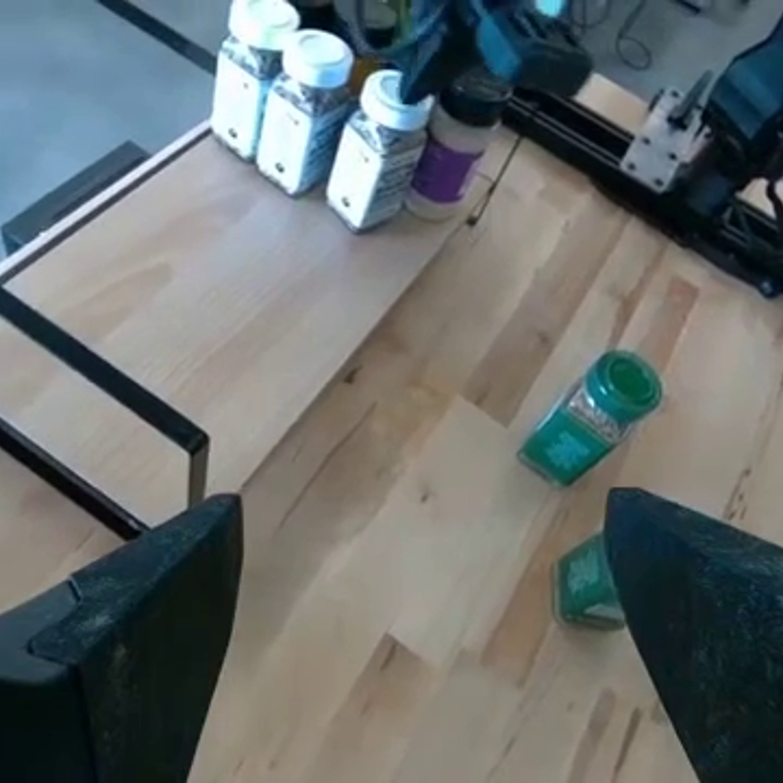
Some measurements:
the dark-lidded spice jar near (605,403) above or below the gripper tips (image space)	above
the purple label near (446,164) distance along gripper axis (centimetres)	43.5
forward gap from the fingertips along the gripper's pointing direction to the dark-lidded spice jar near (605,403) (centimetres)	30.2
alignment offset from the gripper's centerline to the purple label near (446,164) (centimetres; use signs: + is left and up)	[-5.6, 4.1]
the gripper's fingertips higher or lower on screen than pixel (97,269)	lower
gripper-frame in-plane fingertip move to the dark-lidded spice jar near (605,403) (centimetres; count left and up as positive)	[-14.2, -9.3]
